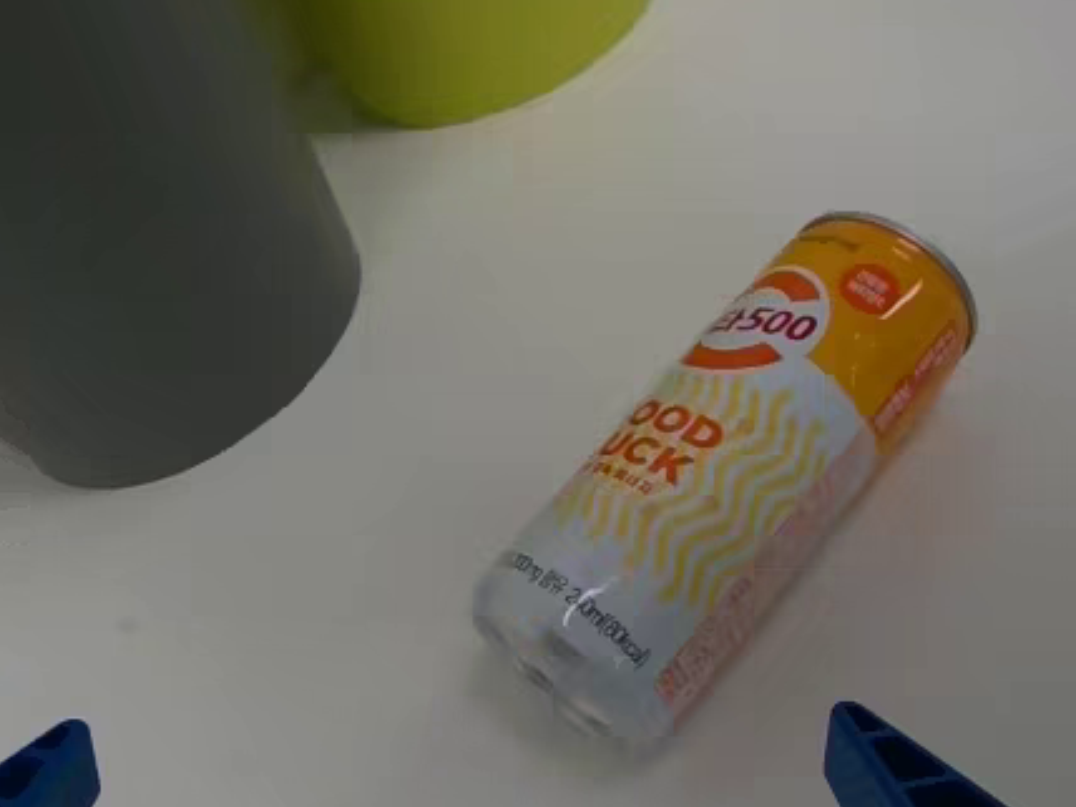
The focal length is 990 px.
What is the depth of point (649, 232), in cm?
34.8
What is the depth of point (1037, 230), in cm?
28.6
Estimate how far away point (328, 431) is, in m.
0.345
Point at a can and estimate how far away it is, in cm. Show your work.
Position in the image: (732, 478)
Opposite edges: (648, 392), (823, 544)
Span in pixels = sqrt((823 - 648)^2 + (544 - 392)^2) = 232 px
Real span: about 5.4 cm
Distance = focal length * real span / span in pixels = 990 * 5.4 / 232 = 23.0 cm
